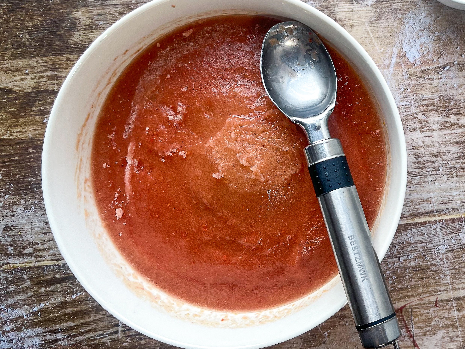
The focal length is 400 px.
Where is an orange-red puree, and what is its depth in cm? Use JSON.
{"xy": [222, 171], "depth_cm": 26.5}
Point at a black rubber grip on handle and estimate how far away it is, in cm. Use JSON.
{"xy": [330, 175], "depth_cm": 23.7}
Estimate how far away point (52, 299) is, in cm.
30.5
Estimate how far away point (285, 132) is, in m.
0.267
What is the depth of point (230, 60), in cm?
27.4
